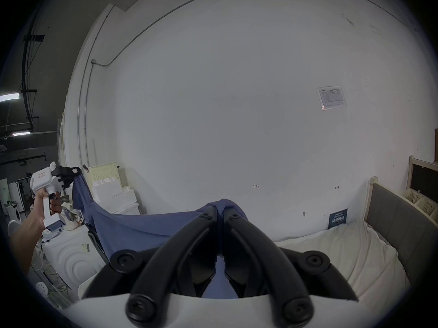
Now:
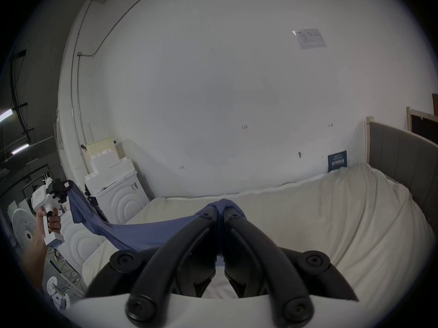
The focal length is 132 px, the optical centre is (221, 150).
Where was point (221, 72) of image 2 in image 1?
[240, 127]
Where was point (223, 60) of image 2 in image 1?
[243, 113]
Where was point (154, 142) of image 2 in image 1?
[161, 181]
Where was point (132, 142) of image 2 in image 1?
[137, 173]
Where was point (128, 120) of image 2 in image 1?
[135, 150]
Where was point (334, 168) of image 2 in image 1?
[333, 225]
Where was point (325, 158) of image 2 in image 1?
[327, 217]
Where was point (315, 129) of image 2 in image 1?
[322, 192]
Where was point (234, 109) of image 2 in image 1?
[248, 168]
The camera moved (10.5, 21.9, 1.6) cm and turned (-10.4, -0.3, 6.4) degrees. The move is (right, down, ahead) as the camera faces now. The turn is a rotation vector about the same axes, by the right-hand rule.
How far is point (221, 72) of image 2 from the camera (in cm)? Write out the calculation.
In image 1: (240, 127)
Lens distortion: too large to triangulate
Estimated depth ≈ 81.8 cm
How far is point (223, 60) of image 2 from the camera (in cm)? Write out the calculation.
In image 1: (243, 113)
Lens distortion: too large to triangulate
Estimated depth ≈ 78.6 cm
